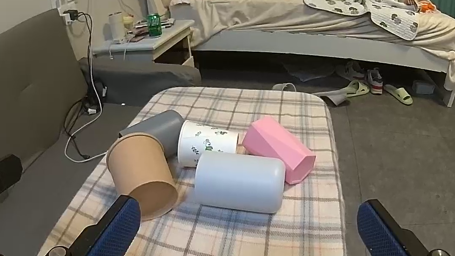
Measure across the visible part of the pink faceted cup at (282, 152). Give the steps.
True size ≈ 10.8 cm
Opposite edges: (249, 126), (308, 173)
Size in the image = √((308 - 249)² + (173 - 126)²) = 75 px
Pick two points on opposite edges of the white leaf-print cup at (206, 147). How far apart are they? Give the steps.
True size ≈ 8.2 cm
Opposite edges: (177, 142), (235, 152)
Size in the image = √((235 - 177)² + (152 - 142)²) = 59 px
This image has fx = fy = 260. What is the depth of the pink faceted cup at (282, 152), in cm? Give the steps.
Distance = focal length · true size / size in the image = 260 · 10.8 / 75 = 37.4 cm
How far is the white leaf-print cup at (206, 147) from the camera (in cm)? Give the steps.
Distance = focal length · true size / size in the image = 260 · 8.2 / 59 = 36.1 cm
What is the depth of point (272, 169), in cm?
29.5
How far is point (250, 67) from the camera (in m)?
1.93
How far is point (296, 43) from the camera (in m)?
1.46
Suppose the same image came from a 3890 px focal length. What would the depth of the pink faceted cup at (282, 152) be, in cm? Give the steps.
Distance = focal length · true size / size in the image = 3890 · 10.8 / 75 = 560.2 cm
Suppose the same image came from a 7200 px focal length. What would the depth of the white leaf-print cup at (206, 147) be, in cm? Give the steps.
Distance = focal length · true size / size in the image = 7200 · 8.2 / 59 = 1000.7 cm
